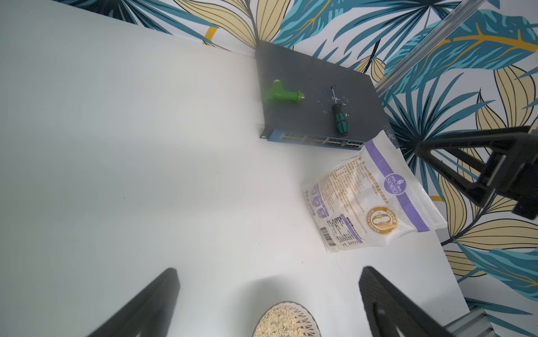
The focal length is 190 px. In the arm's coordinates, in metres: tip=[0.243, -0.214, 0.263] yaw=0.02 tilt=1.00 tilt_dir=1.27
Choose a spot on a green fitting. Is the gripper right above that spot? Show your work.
Green fitting: pixel (277, 93)
Where the gripper would land: (200, 269)
Gap right in the image ≈ 0.115 m
Gap up in the image ≈ 0.348 m
Image right, in the arm's axes = (cos(yaw), sin(yaw)) = (cos(0.02), sin(0.02)) = (1.000, 0.020)
Image up, in the arm's axes = (-sin(yaw), cos(yaw)) = (-0.020, 1.000)
Move = gap right × image right + gap up × image up = 0.115 × (1.000, 0.020) + 0.348 × (-0.020, 1.000) = (0.108, 0.350) m
Goal = tip + move = (0.243, -0.214) + (0.108, 0.350) = (0.351, 0.136) m
Length of the move = √(0.108² + 0.350²) = 0.366 m
Lined up (within 0.02 m)? 0.366 ≥ 0.02, so no
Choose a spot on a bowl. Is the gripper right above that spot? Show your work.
Bowl: pixel (305, 321)
Where the gripper would land: (200, 269)
Gap right in the image ≈ 0.156 m
Gap up in the image ≈ -0.067 m
Image right, in the arm's axes = (cos(yaw), sin(yaw)) = (cos(0.02), sin(0.02)) = (1.000, 0.020)
Image up, in the arm's axes = (-sin(yaw), cos(yaw)) = (-0.020, 1.000)
Move = gap right × image right + gap up × image up = 0.156 × (1.000, 0.020) + (-0.067) × (-0.020, 1.000) = (0.157, -0.064) m
Goal = tip + move = (0.243, -0.214) + (0.157, -0.064) = (0.400, -0.278) m
Length of the move = √(0.157² + (-0.064)²) = 0.170 m
Lined up (within 0.02 m)? 0.170 ≥ 0.02, so no
